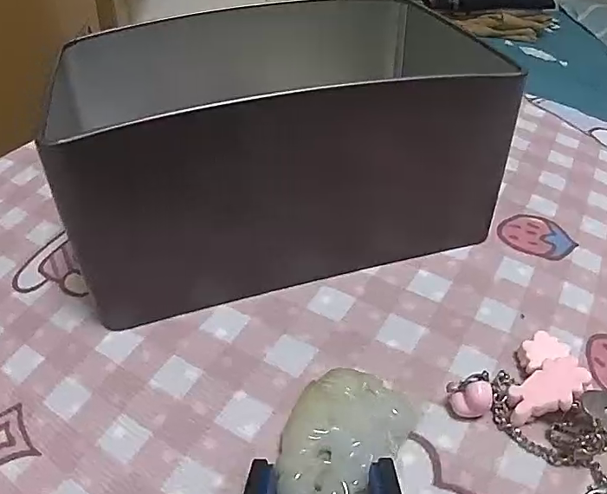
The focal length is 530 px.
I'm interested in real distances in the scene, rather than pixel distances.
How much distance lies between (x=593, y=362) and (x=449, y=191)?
2.90 inches

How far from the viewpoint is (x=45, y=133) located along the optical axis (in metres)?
0.13

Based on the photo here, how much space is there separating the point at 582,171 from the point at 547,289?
3.87 inches

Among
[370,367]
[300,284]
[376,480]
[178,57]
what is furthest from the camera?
[178,57]

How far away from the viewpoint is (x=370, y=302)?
0.17 metres

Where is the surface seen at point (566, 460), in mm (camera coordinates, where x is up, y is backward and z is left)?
(-56, -125, -72)

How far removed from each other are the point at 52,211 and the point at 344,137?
5.47 inches

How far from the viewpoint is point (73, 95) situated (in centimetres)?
19.2

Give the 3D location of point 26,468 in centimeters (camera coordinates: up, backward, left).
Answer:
(-5.8, -12.6, 7.9)

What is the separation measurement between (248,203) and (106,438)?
0.08 meters

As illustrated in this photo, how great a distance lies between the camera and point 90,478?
4.91 inches

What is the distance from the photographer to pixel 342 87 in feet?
0.45

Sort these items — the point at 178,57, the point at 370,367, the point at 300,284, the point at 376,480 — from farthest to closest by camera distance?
the point at 178,57 > the point at 300,284 > the point at 370,367 > the point at 376,480

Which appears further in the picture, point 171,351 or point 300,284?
point 300,284

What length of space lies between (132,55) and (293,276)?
11.3cm

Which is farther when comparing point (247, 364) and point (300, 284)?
point (300, 284)

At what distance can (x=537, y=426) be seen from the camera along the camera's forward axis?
13.4 centimetres

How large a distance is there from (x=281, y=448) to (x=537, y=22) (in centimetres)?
146.8

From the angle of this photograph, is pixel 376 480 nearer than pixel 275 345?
Yes

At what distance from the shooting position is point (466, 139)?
161mm

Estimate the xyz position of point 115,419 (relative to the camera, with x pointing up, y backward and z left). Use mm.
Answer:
(-47, -139, 54)

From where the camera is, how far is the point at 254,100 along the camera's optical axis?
0.13 m

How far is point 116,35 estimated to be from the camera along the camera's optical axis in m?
0.19
